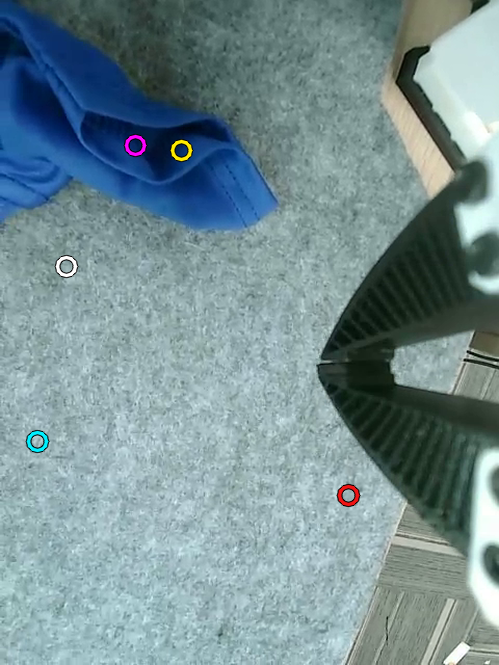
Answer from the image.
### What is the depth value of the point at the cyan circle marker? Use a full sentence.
Measured from the camera, the point at the cyan circle marker is 0.202m away.

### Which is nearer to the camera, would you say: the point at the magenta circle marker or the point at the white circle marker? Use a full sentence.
Between the point at the white circle marker and the point at the magenta circle marker, the nearer to the camera turns out to be the point at the magenta circle marker.

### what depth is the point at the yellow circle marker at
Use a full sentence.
The point at the yellow circle marker is at a depth of 0.171m.

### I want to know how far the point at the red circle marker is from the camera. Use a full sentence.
The camera is separated from the point at the red circle marker by 0.244m.

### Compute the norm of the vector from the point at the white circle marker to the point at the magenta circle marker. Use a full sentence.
The estimated distance from the point at the magenta circle marker to the point at the white circle marker is 0.059m.

